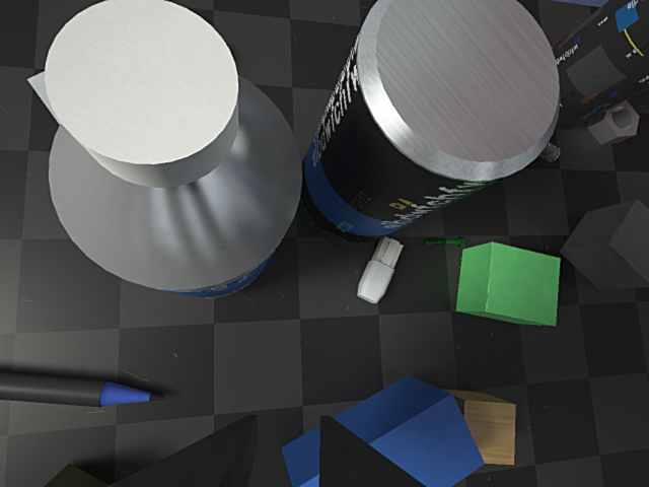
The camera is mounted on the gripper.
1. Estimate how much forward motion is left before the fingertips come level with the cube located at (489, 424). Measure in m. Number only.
0.070
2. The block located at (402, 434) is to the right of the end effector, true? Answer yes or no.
yes
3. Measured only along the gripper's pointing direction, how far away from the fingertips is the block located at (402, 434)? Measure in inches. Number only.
1.7
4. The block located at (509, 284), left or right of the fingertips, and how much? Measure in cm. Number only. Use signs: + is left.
-10.9
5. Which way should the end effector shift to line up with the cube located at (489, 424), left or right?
right
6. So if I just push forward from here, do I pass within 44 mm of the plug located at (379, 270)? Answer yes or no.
no
